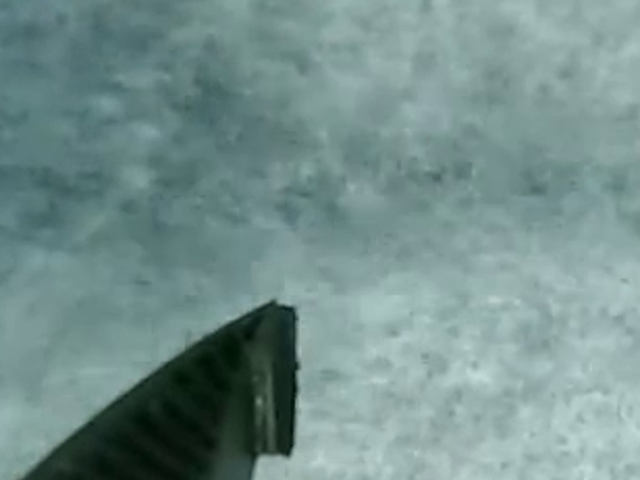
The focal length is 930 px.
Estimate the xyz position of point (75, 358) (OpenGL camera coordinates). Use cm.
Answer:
(-3.6, -1.7, -14.2)

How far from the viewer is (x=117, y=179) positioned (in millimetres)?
136

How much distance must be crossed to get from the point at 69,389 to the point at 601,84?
90 mm

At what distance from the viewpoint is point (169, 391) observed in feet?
0.347

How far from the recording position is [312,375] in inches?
5.64

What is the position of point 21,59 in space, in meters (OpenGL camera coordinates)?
(-0.041, 0.025, -0.132)

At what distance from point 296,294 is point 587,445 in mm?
51

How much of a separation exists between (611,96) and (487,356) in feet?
0.142

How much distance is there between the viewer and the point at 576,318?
0.142 m

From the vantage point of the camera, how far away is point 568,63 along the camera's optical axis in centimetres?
13.2

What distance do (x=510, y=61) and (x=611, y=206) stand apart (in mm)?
27

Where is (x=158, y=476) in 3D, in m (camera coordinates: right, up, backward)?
(-0.016, -0.023, -0.096)

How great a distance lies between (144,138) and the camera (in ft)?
0.440

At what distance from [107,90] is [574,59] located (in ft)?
0.220

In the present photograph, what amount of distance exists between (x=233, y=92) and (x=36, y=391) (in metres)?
0.053

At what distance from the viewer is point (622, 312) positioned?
0.142 m

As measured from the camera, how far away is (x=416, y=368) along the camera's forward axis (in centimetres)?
14.3

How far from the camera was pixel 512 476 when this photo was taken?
14.8 cm
